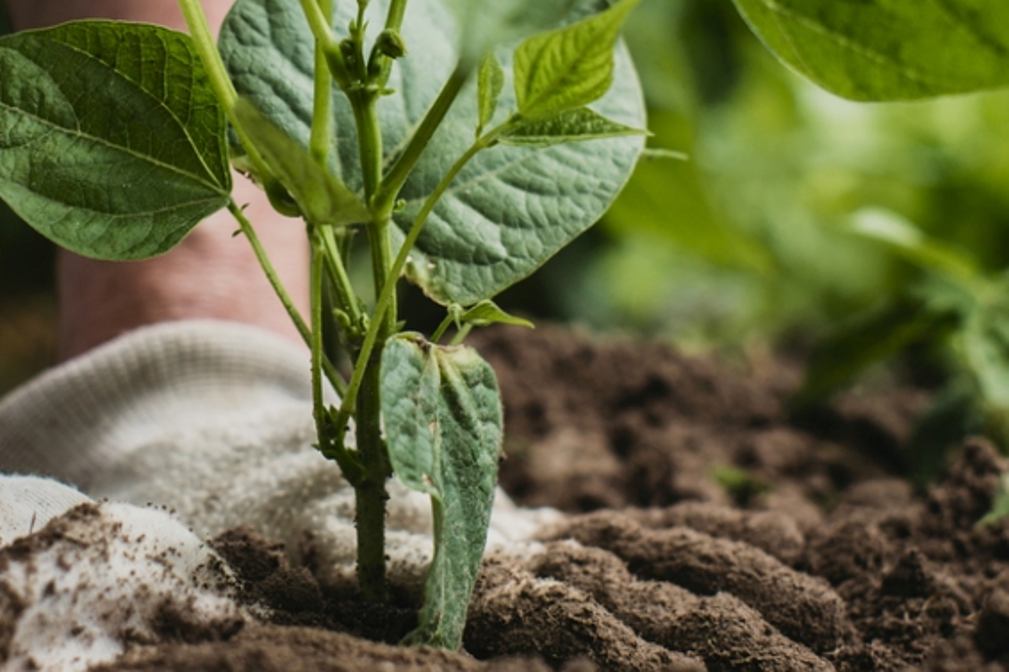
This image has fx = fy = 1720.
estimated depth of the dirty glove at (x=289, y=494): 15.5 inches
